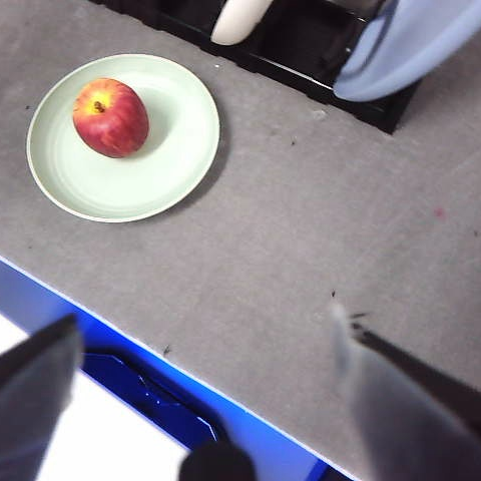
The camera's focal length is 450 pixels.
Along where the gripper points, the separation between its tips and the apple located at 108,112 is 324 mm.
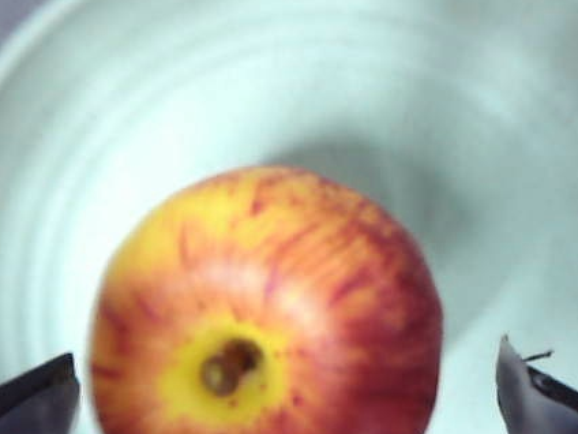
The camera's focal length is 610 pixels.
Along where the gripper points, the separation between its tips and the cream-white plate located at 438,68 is 50 mm.
